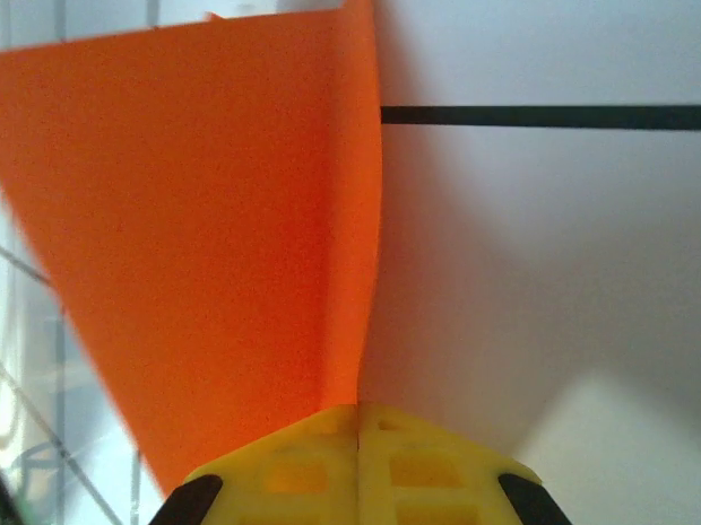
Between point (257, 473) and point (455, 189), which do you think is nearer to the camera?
point (257, 473)

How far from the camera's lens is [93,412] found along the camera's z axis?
23.4 cm

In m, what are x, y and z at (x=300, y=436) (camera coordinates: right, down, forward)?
(-0.009, 0.030, 0.076)

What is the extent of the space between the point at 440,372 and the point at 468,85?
2.41 inches

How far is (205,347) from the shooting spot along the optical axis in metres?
0.098

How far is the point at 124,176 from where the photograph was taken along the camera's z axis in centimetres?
8.3

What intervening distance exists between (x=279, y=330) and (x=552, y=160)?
0.222 feet

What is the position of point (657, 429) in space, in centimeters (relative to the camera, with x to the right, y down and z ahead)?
(5.1, 2.8, 7.4)

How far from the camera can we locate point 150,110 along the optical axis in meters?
0.082

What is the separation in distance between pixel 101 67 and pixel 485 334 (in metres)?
0.087

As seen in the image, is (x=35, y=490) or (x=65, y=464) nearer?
(x=65, y=464)

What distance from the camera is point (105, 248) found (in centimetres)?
8.5

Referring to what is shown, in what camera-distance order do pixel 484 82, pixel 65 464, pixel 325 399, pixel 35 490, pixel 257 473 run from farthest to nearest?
pixel 35 490
pixel 65 464
pixel 325 399
pixel 484 82
pixel 257 473

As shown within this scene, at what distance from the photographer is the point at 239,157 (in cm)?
9.4

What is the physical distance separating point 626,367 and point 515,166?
4.1 centimetres

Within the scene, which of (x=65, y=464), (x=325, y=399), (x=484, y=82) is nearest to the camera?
(x=484, y=82)

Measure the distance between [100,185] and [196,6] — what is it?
0.100m

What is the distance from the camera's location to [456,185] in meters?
0.094

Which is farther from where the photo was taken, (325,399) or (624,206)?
(325,399)

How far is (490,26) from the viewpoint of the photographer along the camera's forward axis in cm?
8.7

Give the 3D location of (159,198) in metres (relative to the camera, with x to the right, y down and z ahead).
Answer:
(-0.037, -0.013, 0.087)

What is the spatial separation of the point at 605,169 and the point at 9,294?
0.392m

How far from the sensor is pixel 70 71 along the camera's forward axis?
0.074m
